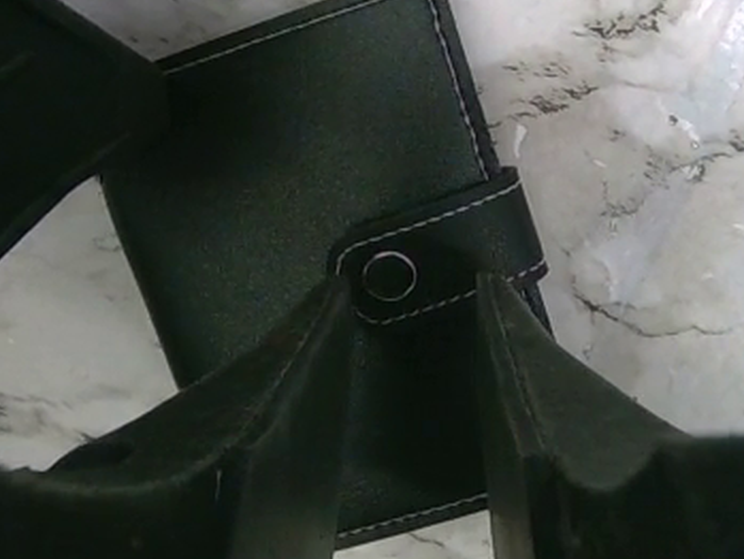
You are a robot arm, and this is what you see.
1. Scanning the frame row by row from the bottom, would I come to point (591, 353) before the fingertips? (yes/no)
Yes
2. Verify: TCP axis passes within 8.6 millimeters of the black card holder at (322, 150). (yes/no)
No
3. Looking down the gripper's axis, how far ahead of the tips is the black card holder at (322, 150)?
26 millimeters
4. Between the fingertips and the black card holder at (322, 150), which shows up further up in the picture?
The black card holder at (322, 150)
